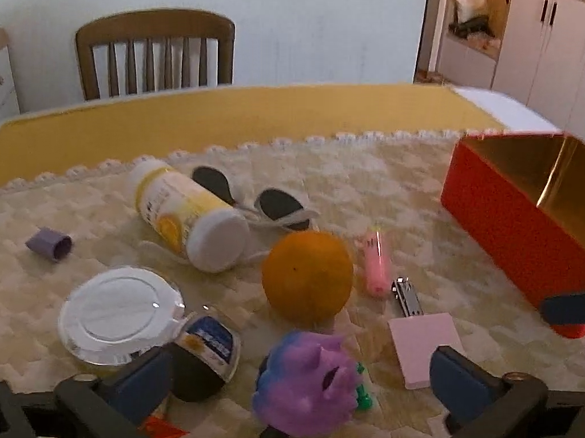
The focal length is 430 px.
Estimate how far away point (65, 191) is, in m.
0.343
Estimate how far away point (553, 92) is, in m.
1.971
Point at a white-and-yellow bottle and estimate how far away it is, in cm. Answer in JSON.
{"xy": [186, 220], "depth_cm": 25.6}
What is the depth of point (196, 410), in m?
0.205
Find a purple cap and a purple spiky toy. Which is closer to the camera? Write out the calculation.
Purple cap: pixel (48, 243), depth: about 27.0 cm
Purple spiky toy: pixel (306, 385), depth: about 17.2 cm
Compare the depths: 17.2 < 27.0
Answer: purple spiky toy
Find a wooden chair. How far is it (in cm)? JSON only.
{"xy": [154, 51], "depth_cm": 103.3}
